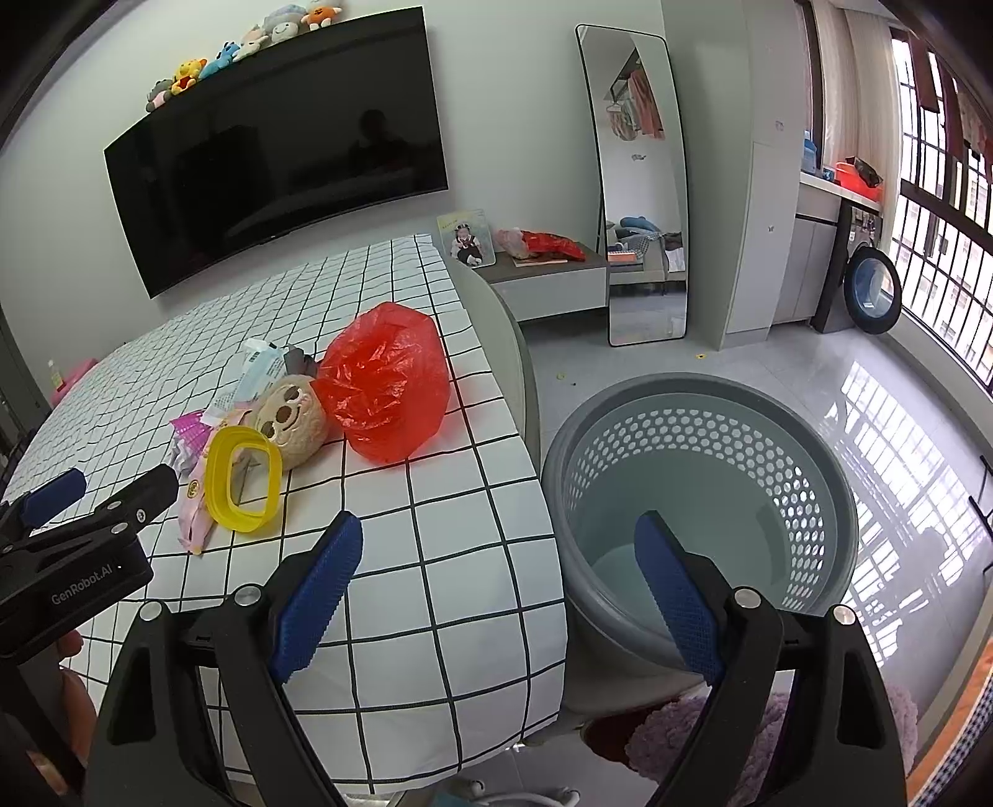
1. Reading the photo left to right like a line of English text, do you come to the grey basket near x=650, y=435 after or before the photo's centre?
After
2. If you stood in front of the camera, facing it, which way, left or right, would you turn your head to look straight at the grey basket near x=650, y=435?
Left
